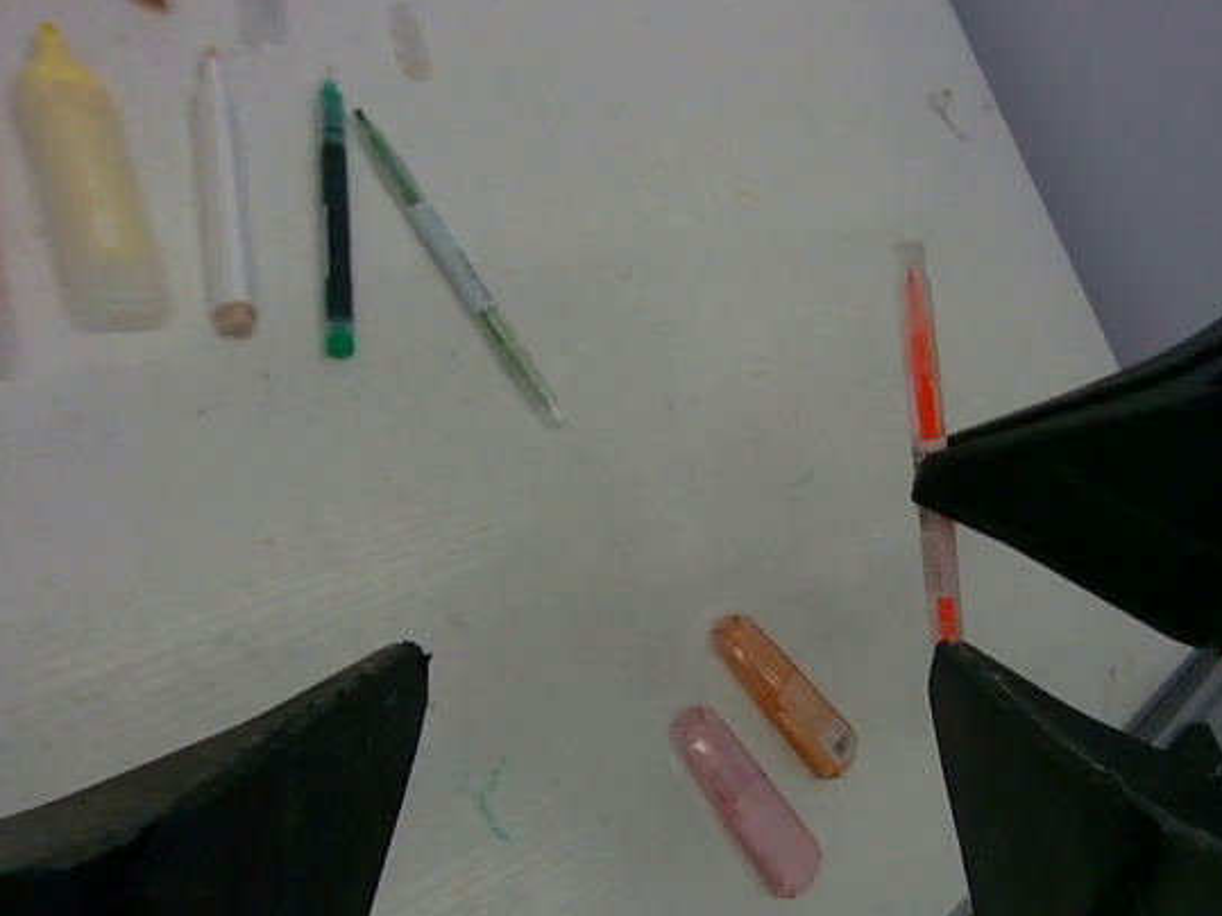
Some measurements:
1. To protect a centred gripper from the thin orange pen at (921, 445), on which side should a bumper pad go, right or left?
right
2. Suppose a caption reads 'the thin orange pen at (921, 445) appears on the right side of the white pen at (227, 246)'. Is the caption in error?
no
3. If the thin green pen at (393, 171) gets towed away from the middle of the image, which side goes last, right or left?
right
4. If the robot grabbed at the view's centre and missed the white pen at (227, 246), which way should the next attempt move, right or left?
left
